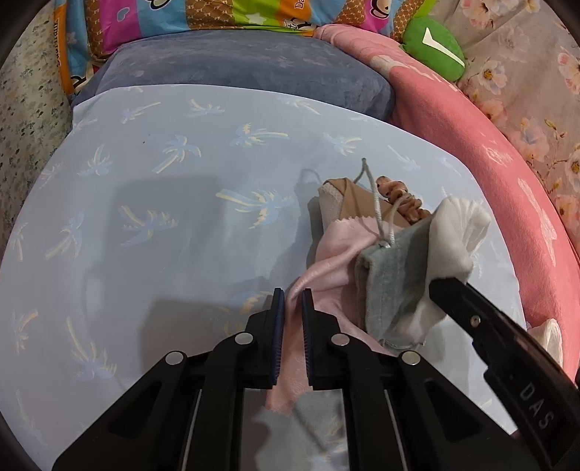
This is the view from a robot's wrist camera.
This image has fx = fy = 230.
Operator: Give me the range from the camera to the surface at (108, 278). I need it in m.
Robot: 0.115m
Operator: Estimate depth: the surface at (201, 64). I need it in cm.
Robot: 28.5cm
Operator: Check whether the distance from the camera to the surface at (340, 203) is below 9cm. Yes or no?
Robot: no
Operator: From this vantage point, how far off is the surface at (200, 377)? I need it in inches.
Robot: 2.5in
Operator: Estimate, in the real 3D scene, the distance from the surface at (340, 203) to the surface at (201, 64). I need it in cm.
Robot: 35.8cm
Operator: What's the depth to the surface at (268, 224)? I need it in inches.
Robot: 6.3in
